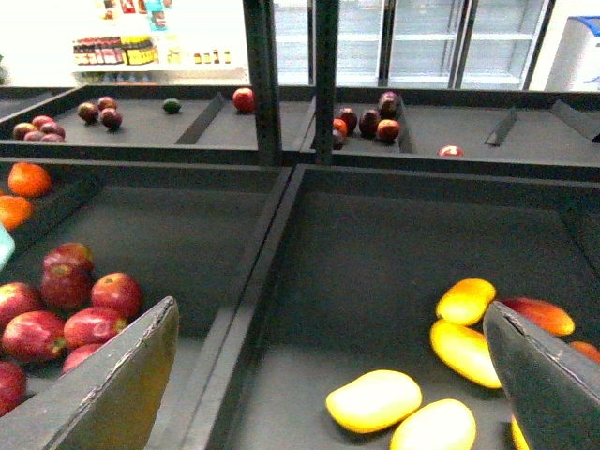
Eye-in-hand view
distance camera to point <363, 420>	16.9 in.
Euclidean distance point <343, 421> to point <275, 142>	24.4 in.
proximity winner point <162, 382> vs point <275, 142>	Point <162, 382>.
